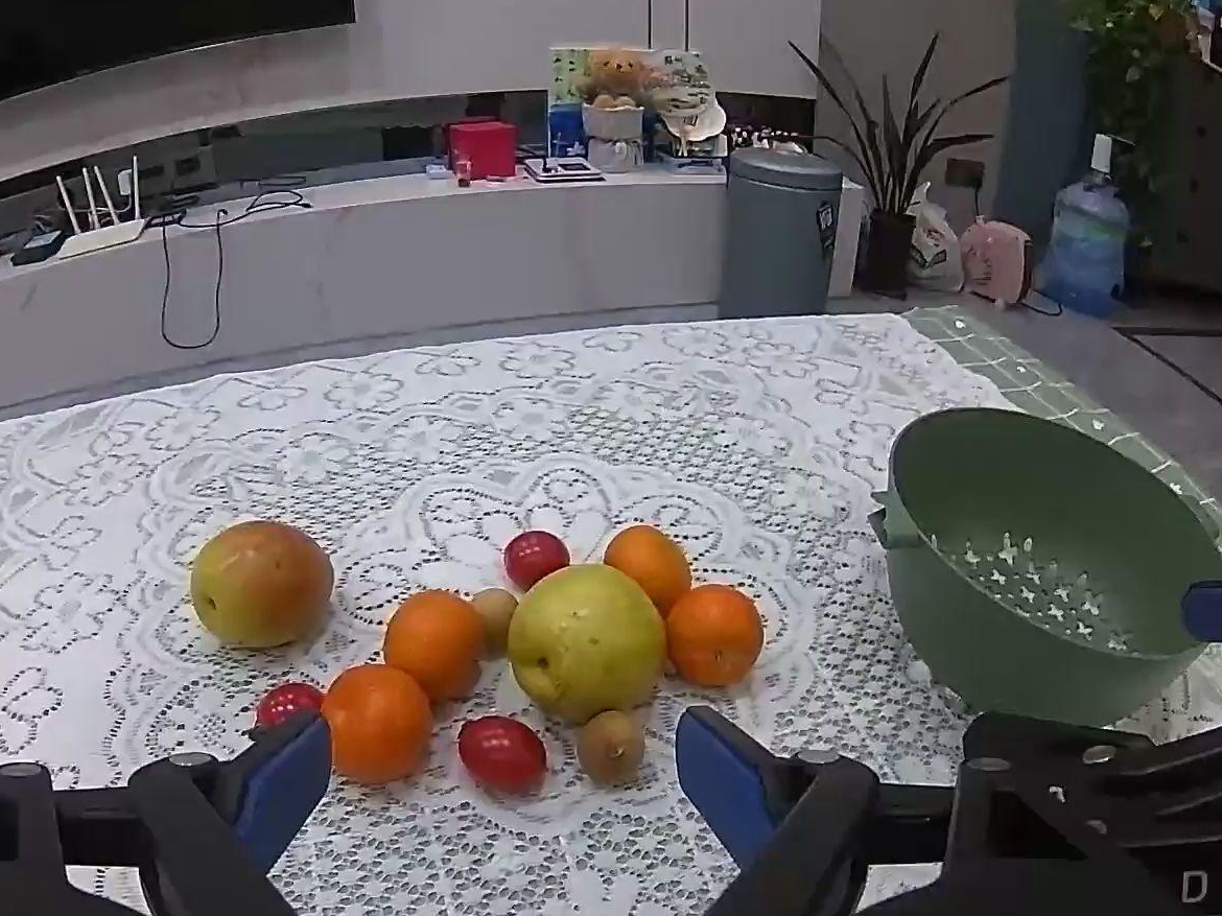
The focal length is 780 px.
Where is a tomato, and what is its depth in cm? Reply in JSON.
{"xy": [500, 751], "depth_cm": 28.5}
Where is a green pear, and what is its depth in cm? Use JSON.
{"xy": [588, 638], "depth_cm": 29.0}
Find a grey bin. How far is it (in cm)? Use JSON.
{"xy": [785, 200], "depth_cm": 139.4}
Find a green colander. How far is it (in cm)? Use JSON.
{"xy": [1040, 562], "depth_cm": 37.7}
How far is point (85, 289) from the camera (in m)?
1.42
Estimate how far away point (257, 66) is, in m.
1.44
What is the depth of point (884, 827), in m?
0.09
